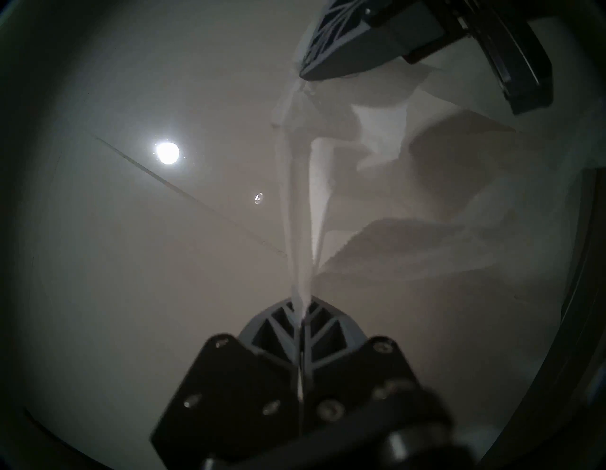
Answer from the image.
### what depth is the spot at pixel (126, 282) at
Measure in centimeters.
24.0 centimetres

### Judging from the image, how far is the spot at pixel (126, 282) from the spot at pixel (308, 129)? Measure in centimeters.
25.8 centimetres

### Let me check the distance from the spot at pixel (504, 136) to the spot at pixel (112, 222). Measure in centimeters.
41.0 centimetres

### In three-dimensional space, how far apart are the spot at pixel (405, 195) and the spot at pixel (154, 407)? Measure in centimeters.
33.2 centimetres

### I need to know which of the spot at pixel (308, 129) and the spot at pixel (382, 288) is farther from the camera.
the spot at pixel (308, 129)

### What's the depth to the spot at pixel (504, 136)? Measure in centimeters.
14.3 centimetres

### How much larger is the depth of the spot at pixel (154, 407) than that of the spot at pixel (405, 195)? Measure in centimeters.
5.0 centimetres

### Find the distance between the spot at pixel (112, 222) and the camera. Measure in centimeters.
25.9 centimetres

